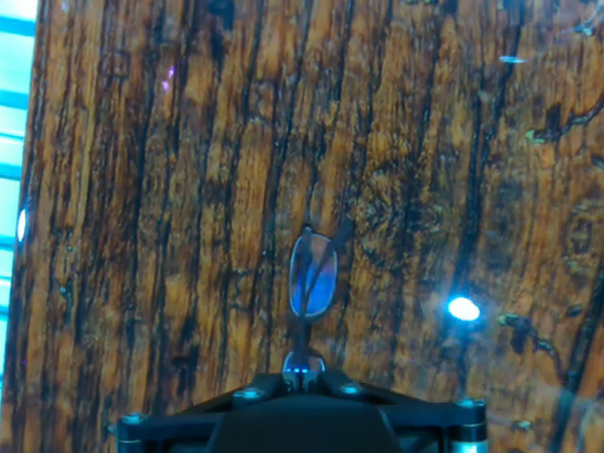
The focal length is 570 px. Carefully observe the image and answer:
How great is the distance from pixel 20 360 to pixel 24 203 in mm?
90

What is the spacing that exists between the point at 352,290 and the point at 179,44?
0.554 feet

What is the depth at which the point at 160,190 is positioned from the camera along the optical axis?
0.323 m

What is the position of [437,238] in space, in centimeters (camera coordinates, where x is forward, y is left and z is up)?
(32.7, -7.8, -0.7)

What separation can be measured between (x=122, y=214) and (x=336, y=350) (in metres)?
0.145

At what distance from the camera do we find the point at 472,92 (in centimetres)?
32.2

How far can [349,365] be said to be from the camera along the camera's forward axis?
33.1 cm

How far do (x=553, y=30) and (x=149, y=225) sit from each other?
0.829 ft

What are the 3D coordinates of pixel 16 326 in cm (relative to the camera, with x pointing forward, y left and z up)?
(32.7, 16.3, -5.7)

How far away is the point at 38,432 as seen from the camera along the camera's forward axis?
331mm

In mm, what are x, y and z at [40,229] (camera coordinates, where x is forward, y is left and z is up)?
(323, 147, -2)

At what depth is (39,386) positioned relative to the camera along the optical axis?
0.329 meters

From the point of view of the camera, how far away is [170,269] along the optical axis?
326mm

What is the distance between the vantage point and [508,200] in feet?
1.069

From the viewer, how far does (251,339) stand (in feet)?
1.080

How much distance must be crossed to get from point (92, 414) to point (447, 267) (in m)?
0.223

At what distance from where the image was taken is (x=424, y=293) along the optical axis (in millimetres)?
329

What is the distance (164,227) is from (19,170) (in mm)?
86
